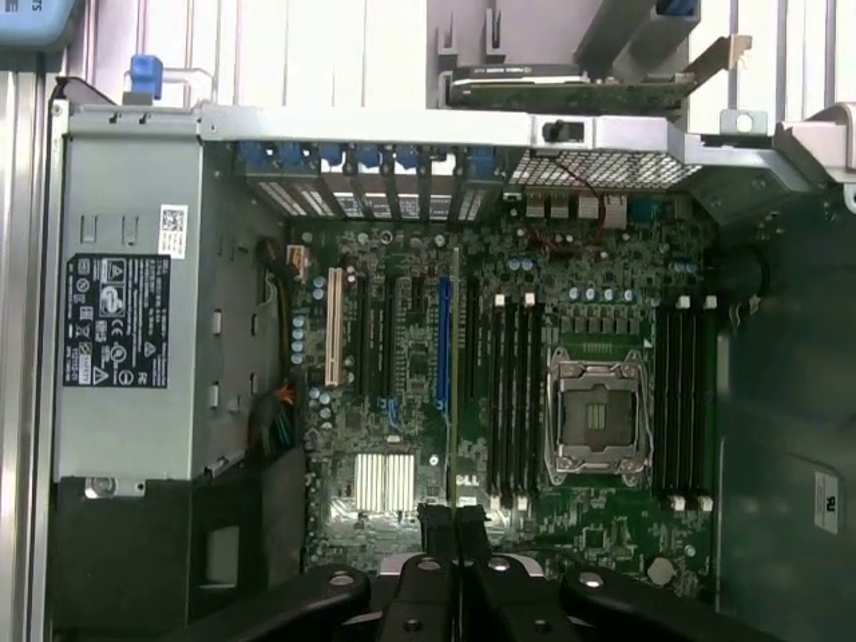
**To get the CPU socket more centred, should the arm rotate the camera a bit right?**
yes

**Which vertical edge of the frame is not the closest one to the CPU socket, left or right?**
left

